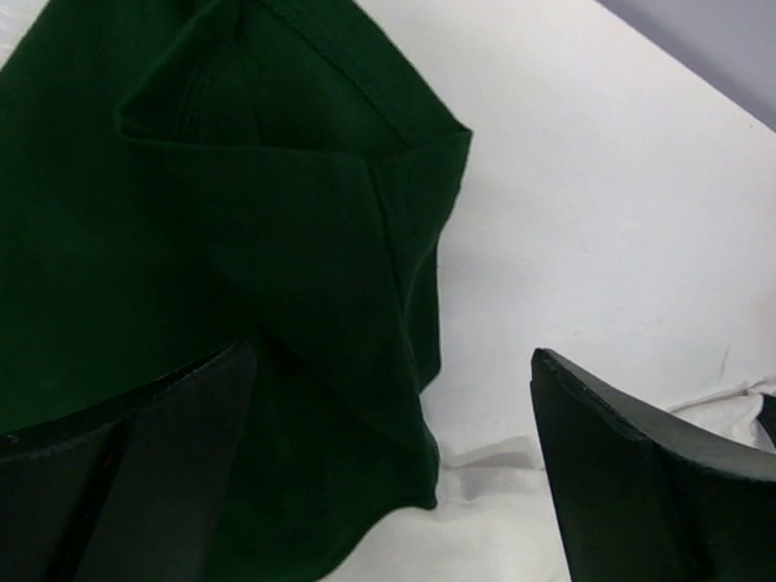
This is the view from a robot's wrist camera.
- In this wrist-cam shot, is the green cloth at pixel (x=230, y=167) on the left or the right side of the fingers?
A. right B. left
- B.
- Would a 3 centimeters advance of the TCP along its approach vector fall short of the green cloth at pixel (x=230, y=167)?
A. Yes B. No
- A.
